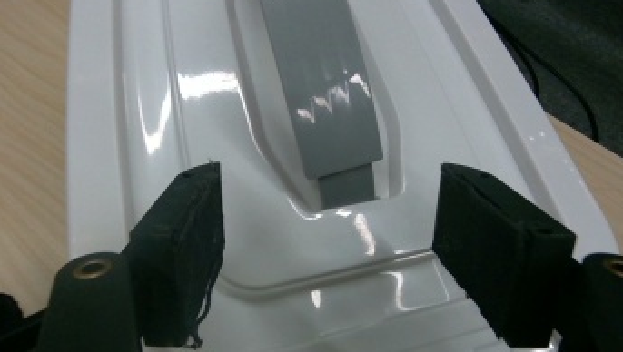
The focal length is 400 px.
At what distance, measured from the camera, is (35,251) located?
0.753 feet

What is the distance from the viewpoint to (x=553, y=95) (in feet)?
4.05

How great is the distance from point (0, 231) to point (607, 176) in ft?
1.41

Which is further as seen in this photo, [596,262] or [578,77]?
[578,77]

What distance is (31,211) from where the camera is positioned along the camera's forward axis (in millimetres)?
239

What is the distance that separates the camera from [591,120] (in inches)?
47.48

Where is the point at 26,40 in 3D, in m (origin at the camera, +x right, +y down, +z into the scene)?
(-0.222, -0.106, 0.294)

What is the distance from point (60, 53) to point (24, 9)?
59mm

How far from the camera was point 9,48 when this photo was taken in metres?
0.29

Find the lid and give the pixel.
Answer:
[184, 129]

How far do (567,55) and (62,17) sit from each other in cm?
147.9

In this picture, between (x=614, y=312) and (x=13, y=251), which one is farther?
(x=13, y=251)

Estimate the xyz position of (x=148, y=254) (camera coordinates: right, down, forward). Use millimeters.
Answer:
(-29, 14, 69)

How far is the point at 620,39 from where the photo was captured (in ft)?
4.57

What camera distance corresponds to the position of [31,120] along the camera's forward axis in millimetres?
265

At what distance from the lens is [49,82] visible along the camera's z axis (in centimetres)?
28.0

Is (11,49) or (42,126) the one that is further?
(11,49)

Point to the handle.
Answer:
(320, 64)

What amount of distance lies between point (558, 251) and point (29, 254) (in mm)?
266
